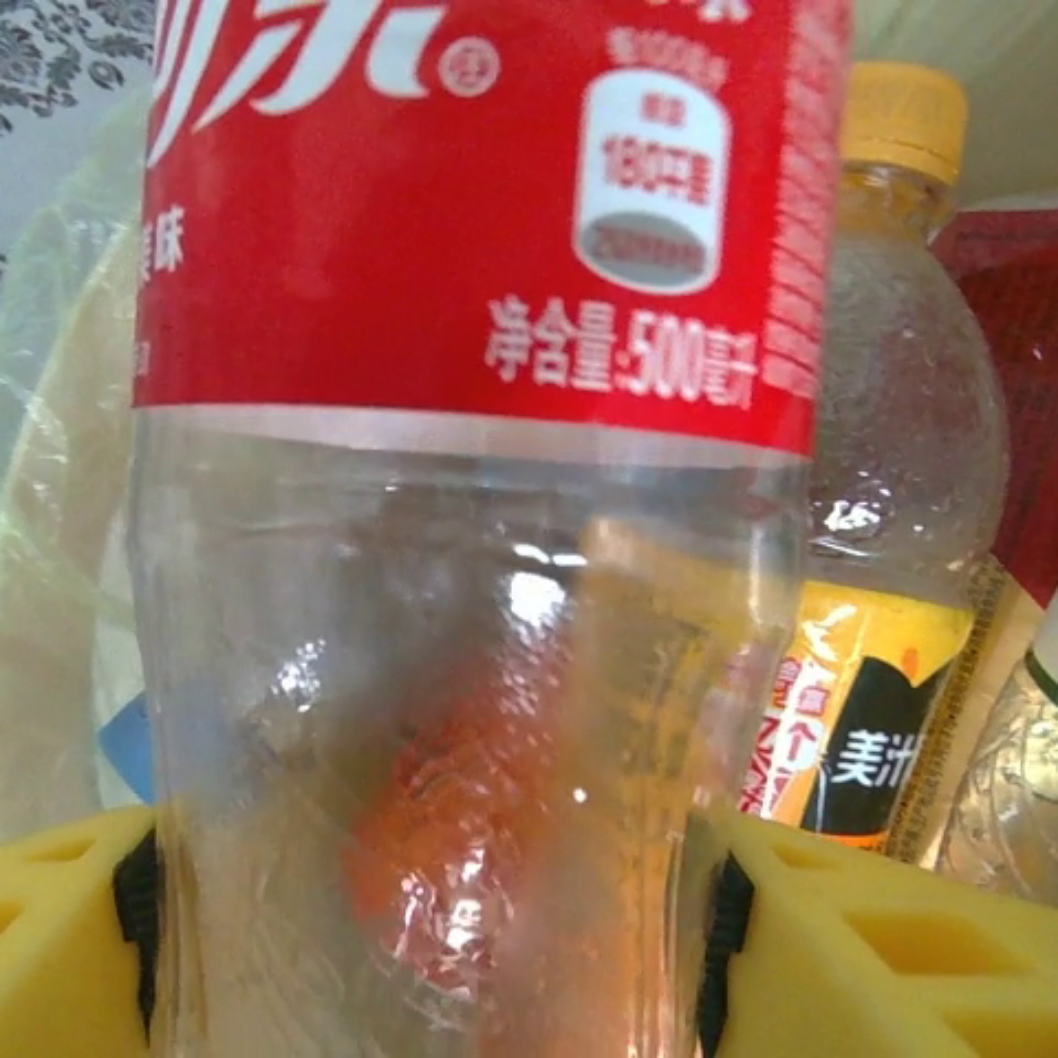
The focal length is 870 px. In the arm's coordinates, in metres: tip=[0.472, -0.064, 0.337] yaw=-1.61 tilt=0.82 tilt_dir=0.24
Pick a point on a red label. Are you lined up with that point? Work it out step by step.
Red label: at (552, 210)
Where the gripper would land if lowered straight down: (433, 852)
Error right in the picture ≈ 0.022 m
Error up in the picture ≈ 0.040 m
Picture right, in the arm's axes = (cos(yaw), sin(yaw)) = (cos(-1.61), sin(-1.61)) = (-0.039, -0.999)
Picture up, in the arm's axes = (-sin(yaw), cos(yaw)) = (0.999, -0.039)
Move = error right × picture right + error up × picture up = 0.022 × (-0.039, -0.999) + 0.040 × (0.999, -0.039) = (0.039, -0.024) m
Target = tip + move = (0.472, -0.064) + (0.039, -0.024) = (0.511, -0.088) m
Length of the move = √(0.039² + (-0.024)²) = 0.046 m
Lined up (within 0.02 m)? 0.046 ≥ 0.02, so no
